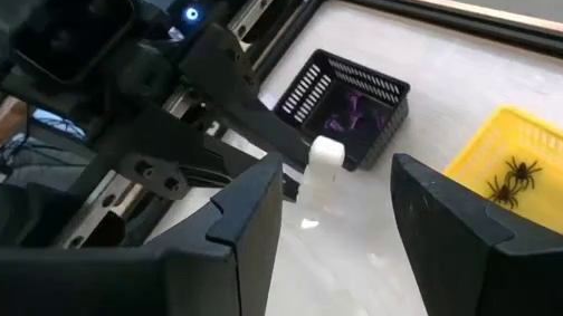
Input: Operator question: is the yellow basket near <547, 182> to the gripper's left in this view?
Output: nope
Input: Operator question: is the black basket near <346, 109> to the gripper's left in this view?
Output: nope
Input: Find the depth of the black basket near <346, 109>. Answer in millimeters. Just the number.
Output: 479
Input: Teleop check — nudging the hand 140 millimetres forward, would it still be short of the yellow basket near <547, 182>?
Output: yep
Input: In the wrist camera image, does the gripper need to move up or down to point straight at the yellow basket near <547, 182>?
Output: down
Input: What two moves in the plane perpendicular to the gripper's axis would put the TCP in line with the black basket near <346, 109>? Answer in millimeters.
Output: right 37, down 108
